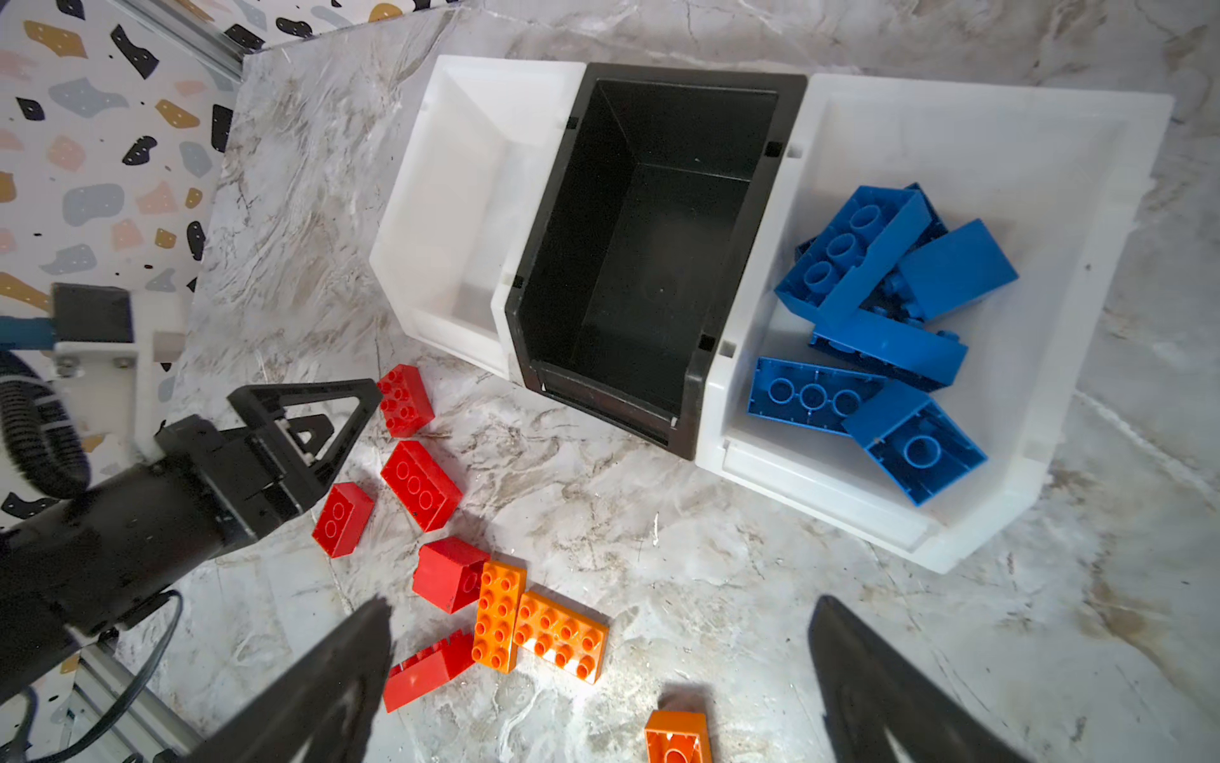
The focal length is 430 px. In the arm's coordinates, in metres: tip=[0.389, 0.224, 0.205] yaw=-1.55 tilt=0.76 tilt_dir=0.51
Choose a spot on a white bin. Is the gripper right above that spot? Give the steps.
White bin: pixel (1057, 197)
Going straight down, the gripper lands at: (722, 521)
Error right in the image ≈ 0.152 m
Error up in the image ≈ 0.135 m
Image right, in the arm's axes = (cos(yaw), sin(yaw)) = (cos(-1.55), sin(-1.55)) = (0.021, -1.000)
Image up, in the arm's axes = (-sin(yaw), cos(yaw)) = (1.000, 0.021)
Move = error right * image right + error up * image up = 0.152 * (0.021, -1.000) + 0.135 * (1.000, 0.021) = (0.138, -0.149) m
Target = tip + move = (0.389, 0.224) + (0.138, -0.149) = (0.527, 0.075) m
Distance to move = sqrt(0.138^2 + (-0.149)^2) = 0.203 m
Lined up (within 0.02 m)? 0.203 >= 0.02, so no
